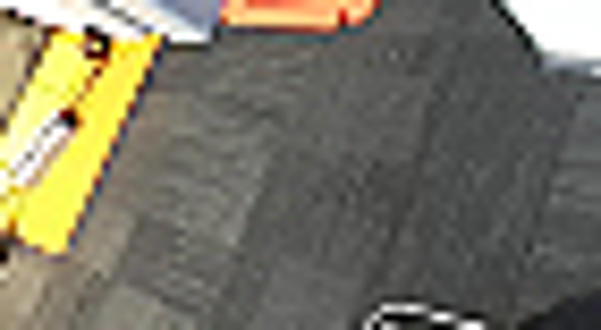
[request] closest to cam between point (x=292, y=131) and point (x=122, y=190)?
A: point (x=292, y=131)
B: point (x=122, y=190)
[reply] A: point (x=292, y=131)
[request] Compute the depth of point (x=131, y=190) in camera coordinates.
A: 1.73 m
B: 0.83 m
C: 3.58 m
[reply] A: 1.73 m
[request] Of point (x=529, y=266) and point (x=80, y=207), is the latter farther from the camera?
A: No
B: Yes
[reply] B: Yes
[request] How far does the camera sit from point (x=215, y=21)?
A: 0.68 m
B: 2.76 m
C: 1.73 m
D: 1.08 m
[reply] C: 1.73 m
